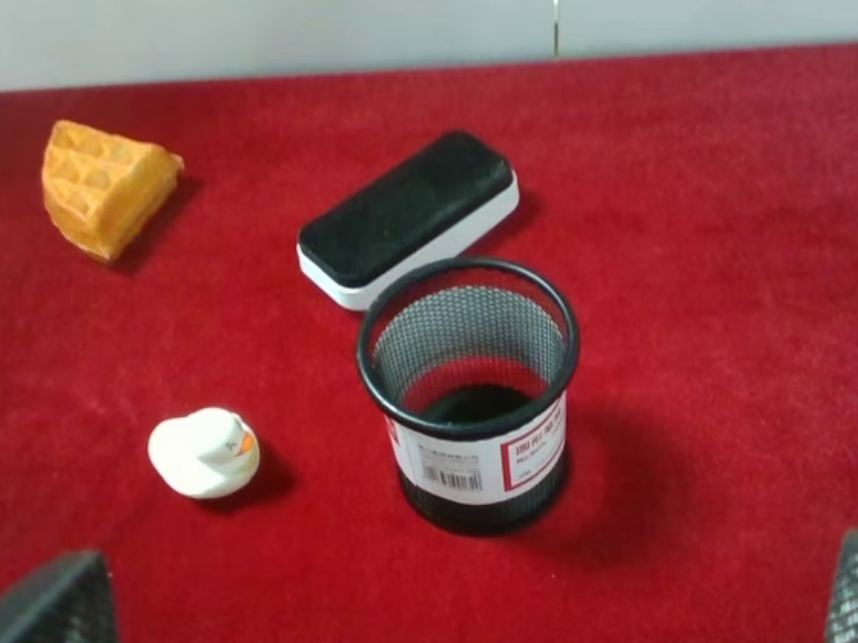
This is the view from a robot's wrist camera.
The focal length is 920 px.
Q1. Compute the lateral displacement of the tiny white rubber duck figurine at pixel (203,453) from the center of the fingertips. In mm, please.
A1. Left 111 mm.

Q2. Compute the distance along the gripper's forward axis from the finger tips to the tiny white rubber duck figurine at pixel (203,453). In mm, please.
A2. 279 mm.

